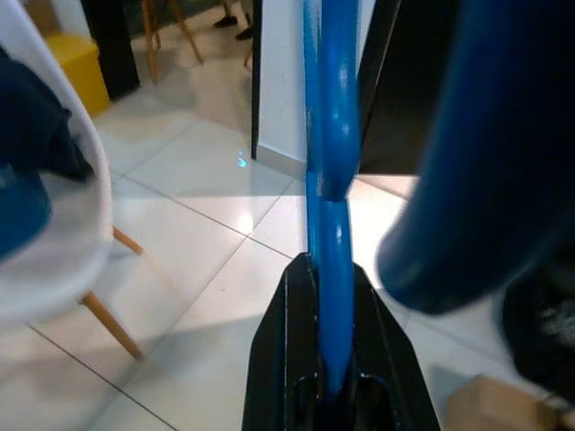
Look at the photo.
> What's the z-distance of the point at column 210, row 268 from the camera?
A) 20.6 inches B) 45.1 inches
B)
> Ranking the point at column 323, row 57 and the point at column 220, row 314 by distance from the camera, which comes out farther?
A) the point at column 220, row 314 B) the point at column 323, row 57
A)
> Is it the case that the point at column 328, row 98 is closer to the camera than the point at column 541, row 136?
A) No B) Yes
B)
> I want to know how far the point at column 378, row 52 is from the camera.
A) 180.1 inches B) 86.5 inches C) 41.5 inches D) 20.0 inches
C)
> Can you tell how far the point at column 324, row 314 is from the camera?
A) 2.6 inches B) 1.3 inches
A)
